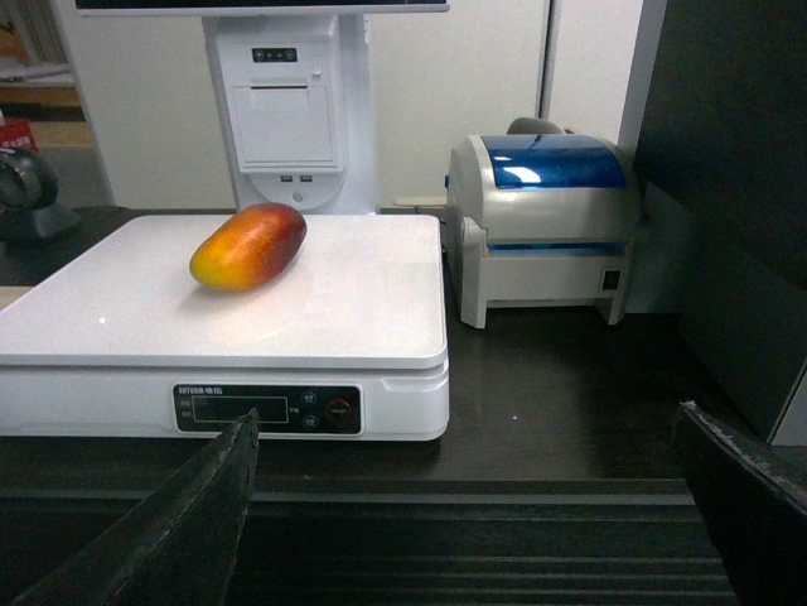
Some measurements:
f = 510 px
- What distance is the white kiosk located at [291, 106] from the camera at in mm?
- 572 millimeters
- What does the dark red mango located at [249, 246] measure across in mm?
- 60 millimeters
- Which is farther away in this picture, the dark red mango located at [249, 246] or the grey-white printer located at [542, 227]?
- the grey-white printer
